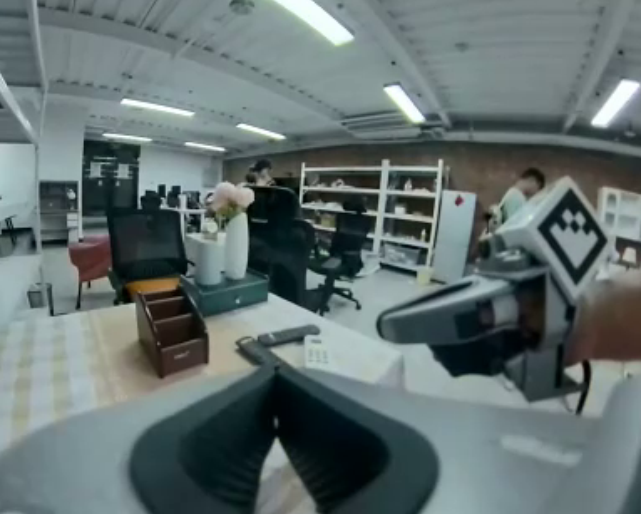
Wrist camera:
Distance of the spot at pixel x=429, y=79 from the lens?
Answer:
Roughly 108.3 inches.
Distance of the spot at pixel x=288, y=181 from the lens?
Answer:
Roughly 218.4 inches.
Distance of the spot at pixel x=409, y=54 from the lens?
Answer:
Roughly 85.6 inches.
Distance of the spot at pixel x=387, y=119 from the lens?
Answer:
Roughly 164.6 inches.
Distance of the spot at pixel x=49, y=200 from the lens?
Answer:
Roughly 114.0 inches.
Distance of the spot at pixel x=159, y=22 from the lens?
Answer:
Roughly 63.4 inches.
